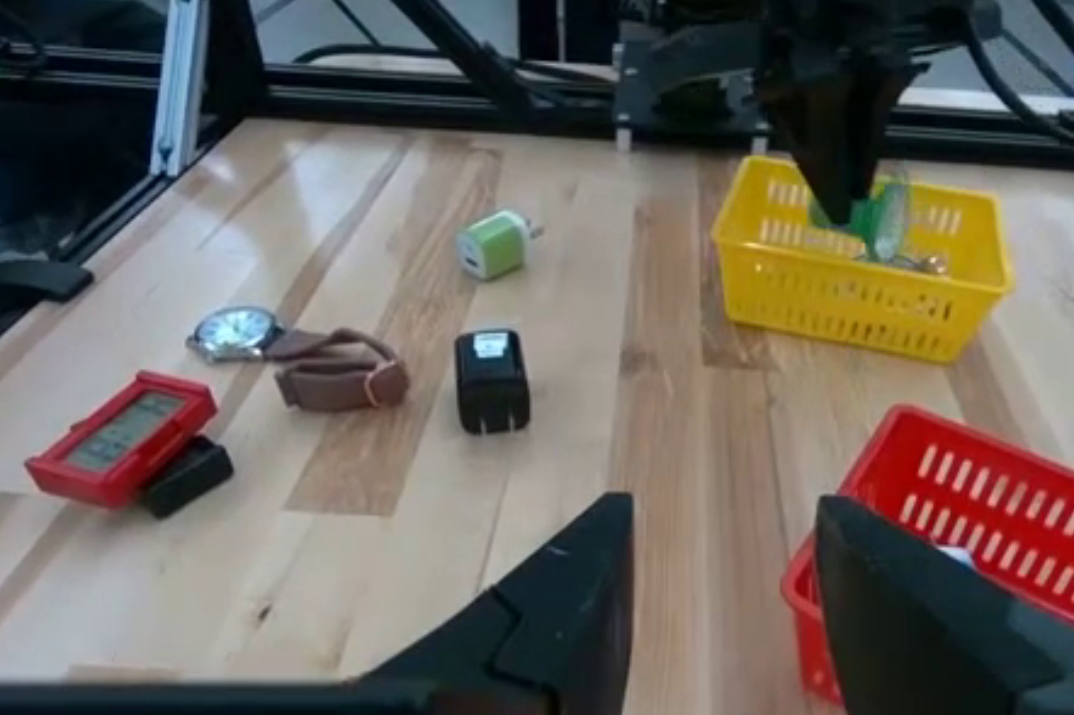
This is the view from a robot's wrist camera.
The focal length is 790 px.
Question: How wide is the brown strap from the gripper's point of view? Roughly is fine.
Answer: 6 cm.

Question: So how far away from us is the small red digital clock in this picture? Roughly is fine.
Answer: 31 cm.

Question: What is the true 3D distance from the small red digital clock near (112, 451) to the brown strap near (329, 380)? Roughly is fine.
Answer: 9 cm.

